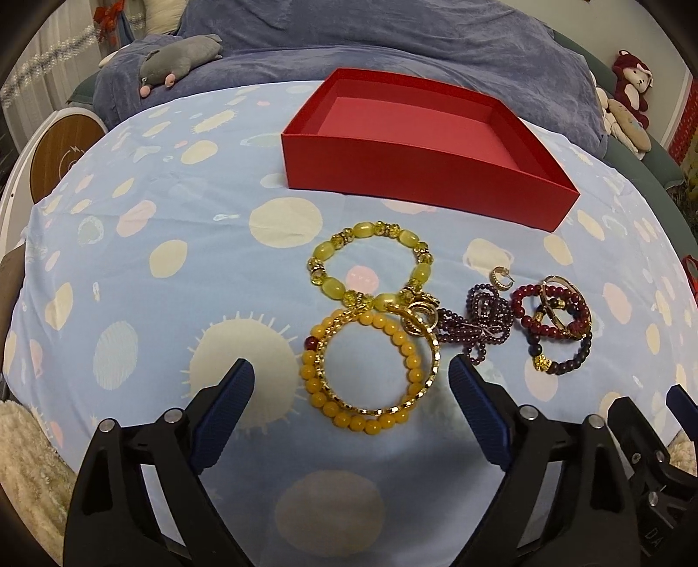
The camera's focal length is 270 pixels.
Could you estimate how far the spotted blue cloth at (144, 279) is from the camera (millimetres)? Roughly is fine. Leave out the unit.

149

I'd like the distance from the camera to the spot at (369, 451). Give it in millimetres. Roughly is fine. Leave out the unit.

106

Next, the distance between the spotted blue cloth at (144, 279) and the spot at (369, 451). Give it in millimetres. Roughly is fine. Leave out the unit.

179

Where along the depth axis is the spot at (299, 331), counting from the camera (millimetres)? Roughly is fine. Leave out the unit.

138

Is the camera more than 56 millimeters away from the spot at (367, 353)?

Yep

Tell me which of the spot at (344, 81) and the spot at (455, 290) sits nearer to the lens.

spot at (455, 290)

